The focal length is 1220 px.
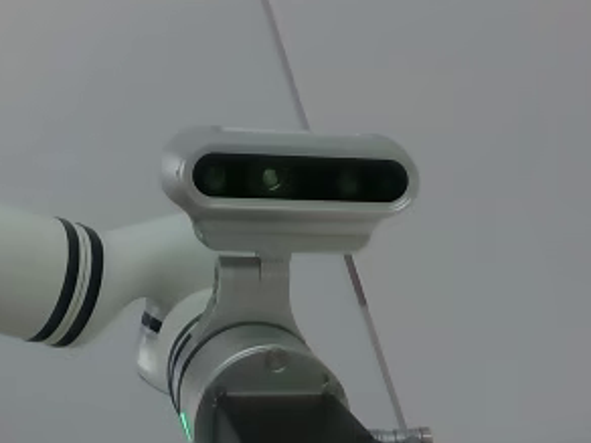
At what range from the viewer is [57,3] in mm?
893

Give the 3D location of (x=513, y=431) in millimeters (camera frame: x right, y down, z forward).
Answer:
(171, 165, 957)

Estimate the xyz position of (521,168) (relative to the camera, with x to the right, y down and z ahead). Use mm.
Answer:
(172, -40, 943)

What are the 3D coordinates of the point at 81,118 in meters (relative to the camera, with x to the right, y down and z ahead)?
(-0.156, -0.075, 0.900)

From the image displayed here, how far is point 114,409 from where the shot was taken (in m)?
0.909

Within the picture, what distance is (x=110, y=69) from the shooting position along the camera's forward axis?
0.901m

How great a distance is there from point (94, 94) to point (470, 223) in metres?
0.299

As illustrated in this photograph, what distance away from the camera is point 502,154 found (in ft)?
3.086

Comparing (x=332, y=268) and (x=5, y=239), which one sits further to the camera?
(x=332, y=268)

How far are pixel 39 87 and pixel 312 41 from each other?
203mm

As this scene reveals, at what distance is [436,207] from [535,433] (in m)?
0.197

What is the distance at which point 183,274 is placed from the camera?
2.023 ft

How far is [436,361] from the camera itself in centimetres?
94.5

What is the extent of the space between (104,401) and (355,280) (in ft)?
0.691

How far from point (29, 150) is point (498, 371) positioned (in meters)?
0.395

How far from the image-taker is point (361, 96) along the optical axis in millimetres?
924

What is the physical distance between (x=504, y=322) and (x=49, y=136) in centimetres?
37.3

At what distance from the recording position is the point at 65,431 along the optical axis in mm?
907

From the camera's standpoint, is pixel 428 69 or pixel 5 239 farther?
pixel 428 69

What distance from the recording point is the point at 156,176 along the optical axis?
909mm
